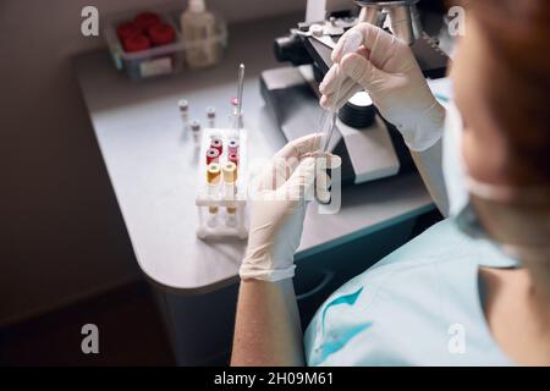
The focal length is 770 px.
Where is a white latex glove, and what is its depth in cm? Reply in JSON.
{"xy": [282, 209], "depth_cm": 81.4}
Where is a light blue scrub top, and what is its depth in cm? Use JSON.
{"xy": [412, 307], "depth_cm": 75.5}
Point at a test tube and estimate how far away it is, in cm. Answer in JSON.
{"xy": [333, 114], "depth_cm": 86.6}
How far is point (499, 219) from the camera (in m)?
0.61
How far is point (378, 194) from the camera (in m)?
0.92
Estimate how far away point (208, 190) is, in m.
0.85
